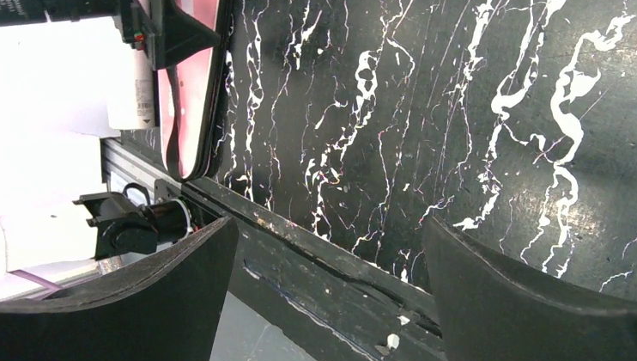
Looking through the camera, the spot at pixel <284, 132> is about 17.0 inches away.
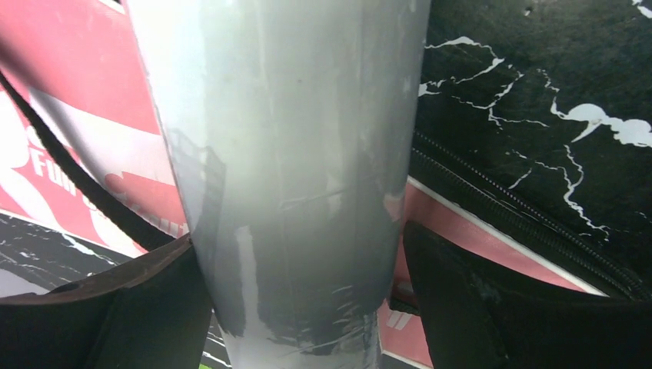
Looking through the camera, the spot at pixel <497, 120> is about 4.6 inches away.
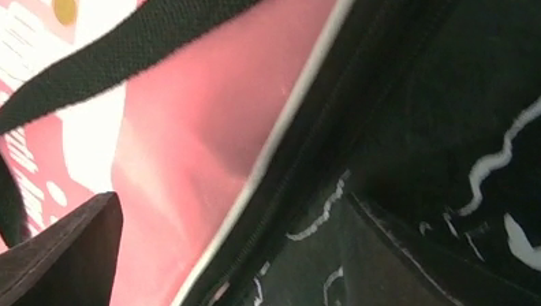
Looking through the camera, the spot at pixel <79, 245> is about 4.2 inches away.
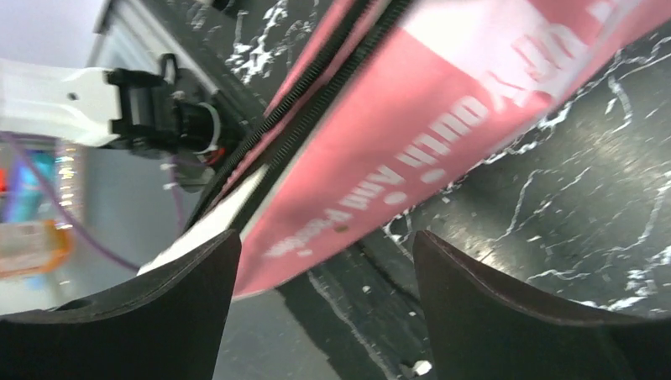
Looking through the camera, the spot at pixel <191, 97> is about 19.3 inches away.
